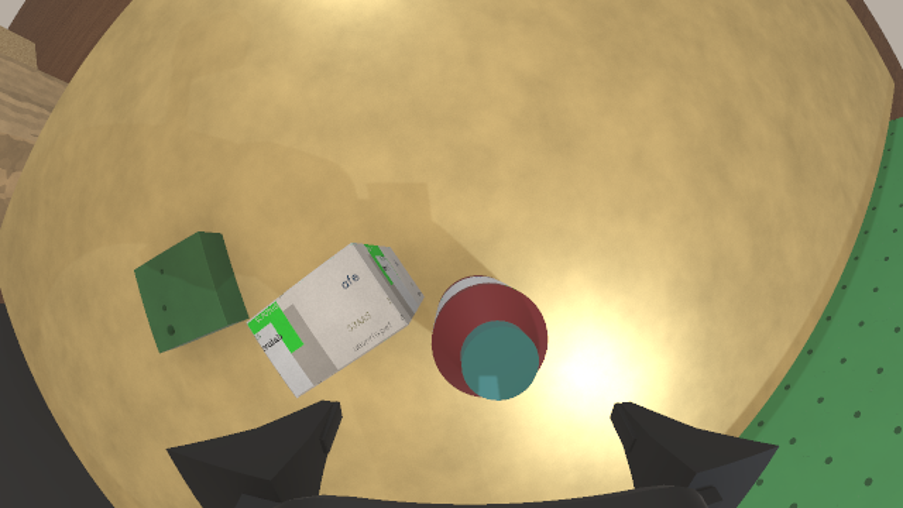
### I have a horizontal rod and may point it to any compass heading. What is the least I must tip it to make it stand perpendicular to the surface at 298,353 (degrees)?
90

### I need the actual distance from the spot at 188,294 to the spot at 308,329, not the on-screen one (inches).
5.8

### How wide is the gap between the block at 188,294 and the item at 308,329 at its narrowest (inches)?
2.5

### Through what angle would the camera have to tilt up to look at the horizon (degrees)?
90

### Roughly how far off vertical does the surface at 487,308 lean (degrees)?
34

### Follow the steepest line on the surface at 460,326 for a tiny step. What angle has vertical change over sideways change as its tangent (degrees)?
57

